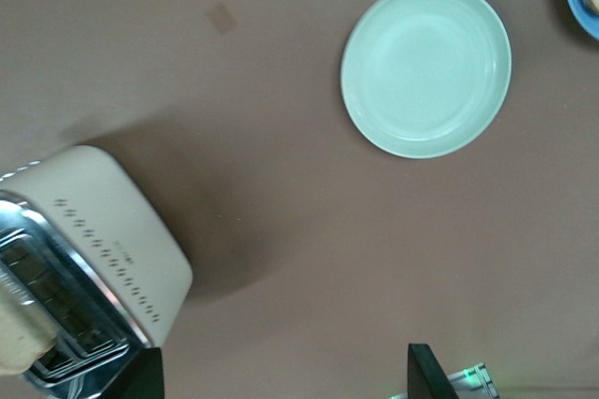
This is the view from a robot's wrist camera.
If you cut the photo in half but wanted to keep the pale green plate located at 425,63, which half would you throw away, right or left? Return JSON. Answer: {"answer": "left"}
Moving the toaster located at 65,230 the least distance sideways to touch a side border, which border, right or left, would it touch? Return JSON. Answer: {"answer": "left"}
